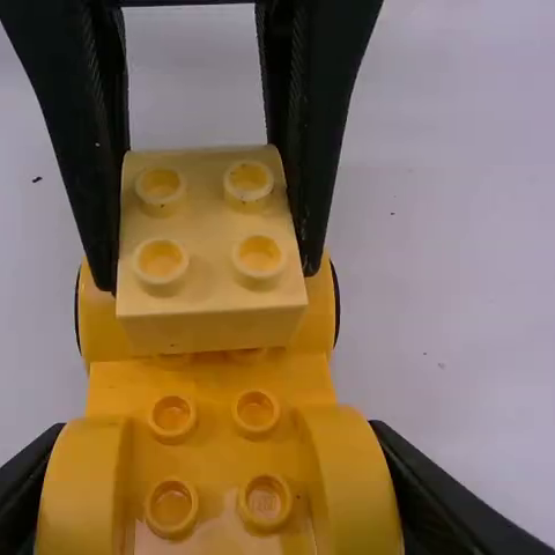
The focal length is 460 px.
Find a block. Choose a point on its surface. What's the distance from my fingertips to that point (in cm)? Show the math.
Where the fingertips would meet: at (224, 449), depth ~ 9.5 cm
Block: at (211, 280), depth ~ 8.1 cm
Ahead = object depth - fingertip depth = 8.1 - 9.5 = -1.4 cm
Right of the fingertips ~ -0.3 cm
Down from the fingertips ~ -3.5 cm
Distance = sqrt(ahead**2 + right**2 + down**2) = sqrt((-1.4)**2 + (-0.3)**2 + (-3.5)**2) = 3.8 cm
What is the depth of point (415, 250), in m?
0.15
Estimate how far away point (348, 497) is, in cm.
7.0
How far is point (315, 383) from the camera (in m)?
0.10
